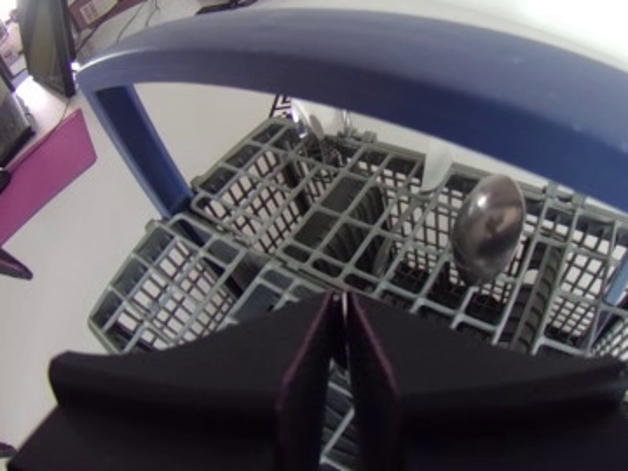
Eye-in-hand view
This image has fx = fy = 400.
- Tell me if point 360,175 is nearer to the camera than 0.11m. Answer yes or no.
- No
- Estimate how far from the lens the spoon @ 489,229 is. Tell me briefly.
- Maybe 0.105m.
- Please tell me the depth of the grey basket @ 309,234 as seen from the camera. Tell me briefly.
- It's roughly 0.161m from the lens.
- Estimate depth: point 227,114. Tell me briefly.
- Its depth is about 0.454m.
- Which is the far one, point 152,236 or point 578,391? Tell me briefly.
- The more distant is point 152,236.
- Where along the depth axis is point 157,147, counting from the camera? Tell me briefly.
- Depth: 0.153m.
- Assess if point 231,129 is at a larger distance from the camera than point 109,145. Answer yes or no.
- No
